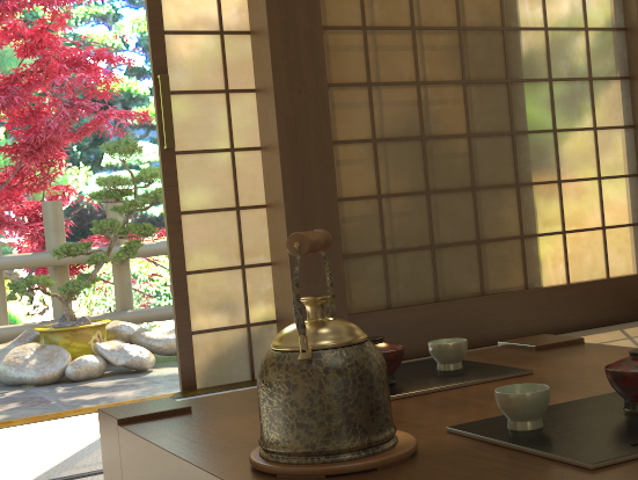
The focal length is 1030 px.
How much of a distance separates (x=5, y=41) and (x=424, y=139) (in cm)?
463

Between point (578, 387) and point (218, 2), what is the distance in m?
3.09

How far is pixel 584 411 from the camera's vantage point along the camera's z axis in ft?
4.73

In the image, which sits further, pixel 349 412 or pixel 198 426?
pixel 198 426

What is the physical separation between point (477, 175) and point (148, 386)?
1924 mm

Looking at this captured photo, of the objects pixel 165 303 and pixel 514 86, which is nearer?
pixel 514 86

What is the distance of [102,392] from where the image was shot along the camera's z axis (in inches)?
200

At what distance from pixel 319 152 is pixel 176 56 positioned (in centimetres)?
71

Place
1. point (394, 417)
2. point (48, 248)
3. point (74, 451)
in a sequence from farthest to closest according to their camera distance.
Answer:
point (48, 248)
point (74, 451)
point (394, 417)

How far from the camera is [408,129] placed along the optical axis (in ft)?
15.2

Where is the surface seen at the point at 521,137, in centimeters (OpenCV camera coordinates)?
(98, -49, 492)

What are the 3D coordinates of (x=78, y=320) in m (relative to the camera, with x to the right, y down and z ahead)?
(-1.40, 0.47, 6.01)

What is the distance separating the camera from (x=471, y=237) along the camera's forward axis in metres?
4.78

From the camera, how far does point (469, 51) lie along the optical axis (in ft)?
15.7

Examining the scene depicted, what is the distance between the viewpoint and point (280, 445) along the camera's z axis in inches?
50.2

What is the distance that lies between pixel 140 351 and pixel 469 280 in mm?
1955

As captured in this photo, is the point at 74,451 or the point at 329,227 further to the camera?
the point at 329,227

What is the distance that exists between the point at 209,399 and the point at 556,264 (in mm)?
3405

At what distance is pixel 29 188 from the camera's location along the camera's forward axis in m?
7.50

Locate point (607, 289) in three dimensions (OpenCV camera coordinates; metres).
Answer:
(1.43, 0.24, 5.07)

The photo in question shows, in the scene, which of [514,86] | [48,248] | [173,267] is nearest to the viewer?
[173,267]

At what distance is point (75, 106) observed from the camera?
693 centimetres

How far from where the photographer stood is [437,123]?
4.71 meters
